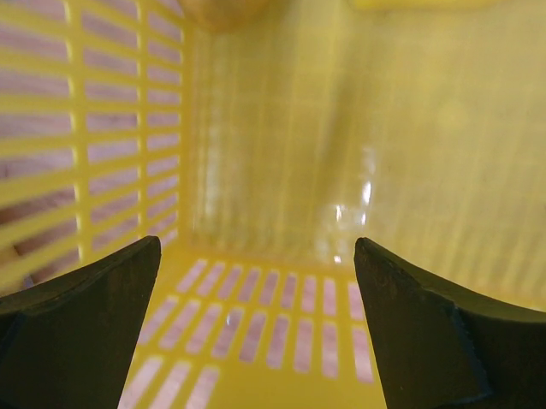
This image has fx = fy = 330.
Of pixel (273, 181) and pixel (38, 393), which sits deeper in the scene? pixel (273, 181)
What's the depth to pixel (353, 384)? 7.0 inches
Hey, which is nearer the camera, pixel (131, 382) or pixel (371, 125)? pixel (131, 382)
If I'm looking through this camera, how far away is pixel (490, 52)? 8.4 inches
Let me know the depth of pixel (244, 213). 10.4 inches
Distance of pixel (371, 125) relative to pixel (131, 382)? 8.4 inches
